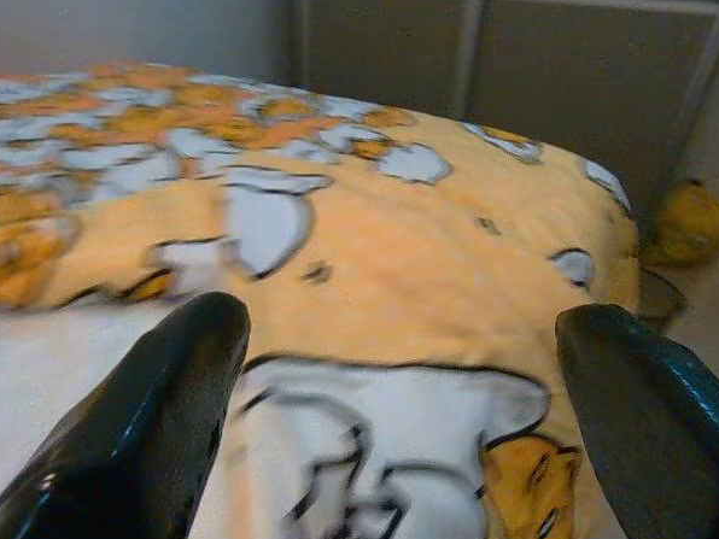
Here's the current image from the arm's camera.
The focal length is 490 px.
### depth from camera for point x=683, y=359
2.8 inches

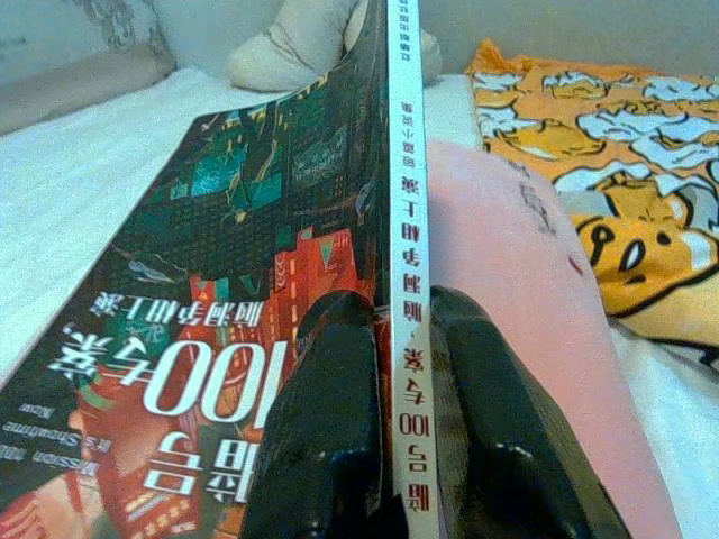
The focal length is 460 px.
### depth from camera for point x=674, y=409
10.2 inches

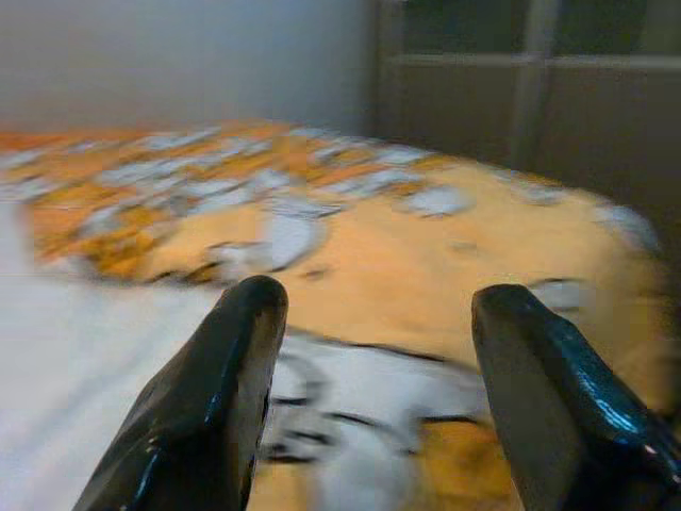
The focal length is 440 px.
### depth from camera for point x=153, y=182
34.1 inches

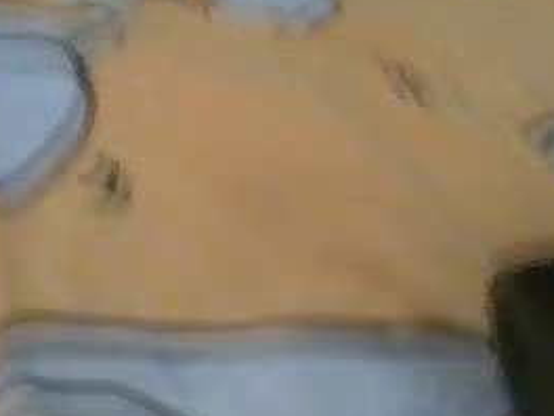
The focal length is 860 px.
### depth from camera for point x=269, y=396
12.9 inches

